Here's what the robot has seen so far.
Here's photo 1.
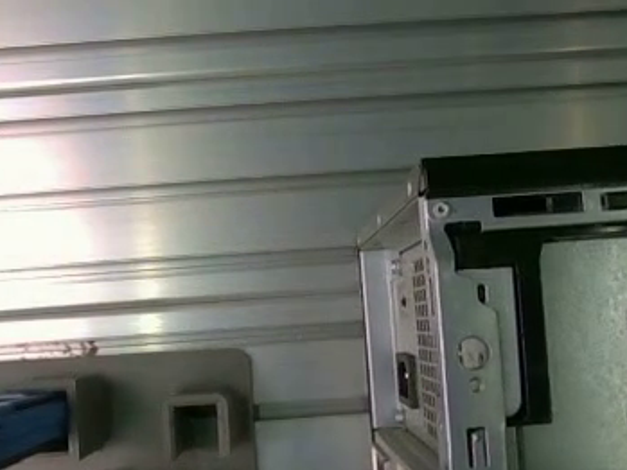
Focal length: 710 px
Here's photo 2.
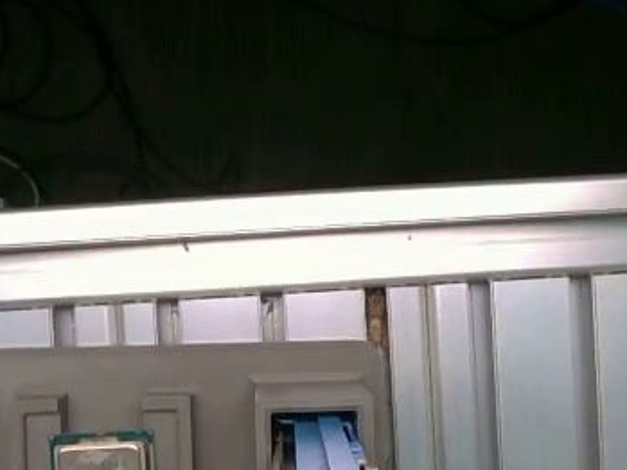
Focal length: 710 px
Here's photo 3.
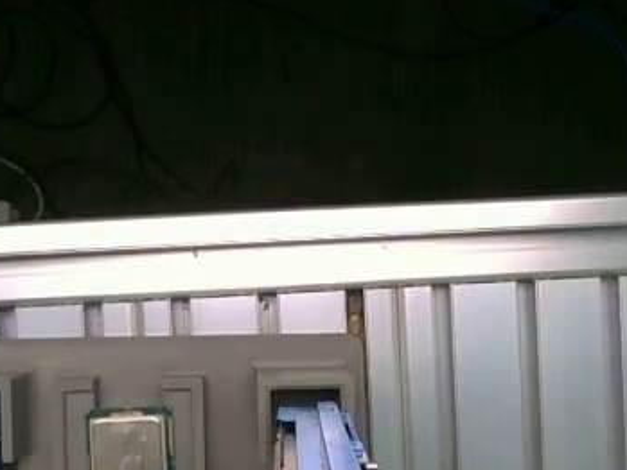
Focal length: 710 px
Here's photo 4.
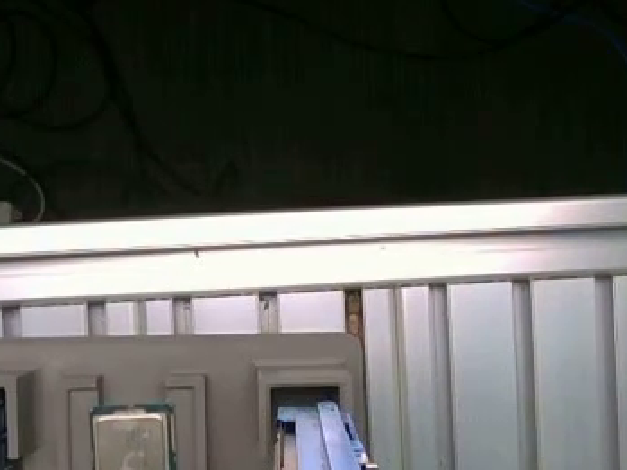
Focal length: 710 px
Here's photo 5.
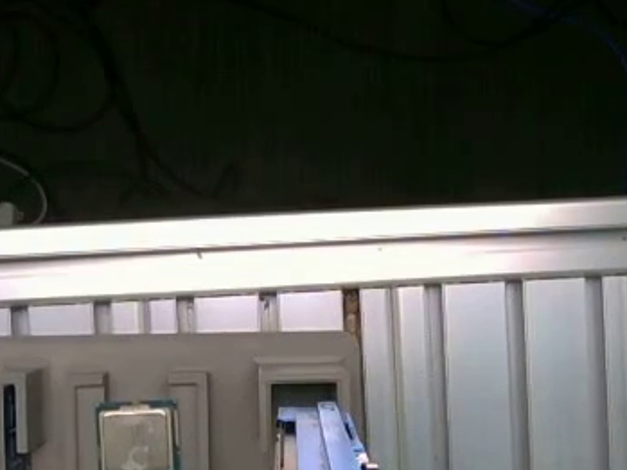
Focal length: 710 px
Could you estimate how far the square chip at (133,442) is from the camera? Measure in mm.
around 313 mm

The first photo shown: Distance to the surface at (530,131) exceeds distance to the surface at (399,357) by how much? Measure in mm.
around 55 mm

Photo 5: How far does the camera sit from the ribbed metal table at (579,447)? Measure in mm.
around 347 mm

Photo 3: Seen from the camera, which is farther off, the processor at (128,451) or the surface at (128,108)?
the surface at (128,108)

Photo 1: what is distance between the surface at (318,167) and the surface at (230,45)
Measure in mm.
around 81 mm

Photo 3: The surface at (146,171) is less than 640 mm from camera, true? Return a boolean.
false

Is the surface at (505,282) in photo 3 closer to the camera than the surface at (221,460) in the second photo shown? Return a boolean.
false

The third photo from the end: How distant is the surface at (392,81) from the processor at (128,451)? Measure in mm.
around 975 mm

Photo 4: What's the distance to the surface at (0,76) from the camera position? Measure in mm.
around 1169 mm

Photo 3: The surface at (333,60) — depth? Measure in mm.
around 1181 mm

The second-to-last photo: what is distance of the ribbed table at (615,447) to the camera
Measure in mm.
around 338 mm

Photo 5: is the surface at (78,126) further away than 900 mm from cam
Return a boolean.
true

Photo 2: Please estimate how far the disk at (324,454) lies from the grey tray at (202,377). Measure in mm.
around 83 mm

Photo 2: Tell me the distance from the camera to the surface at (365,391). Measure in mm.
around 244 mm

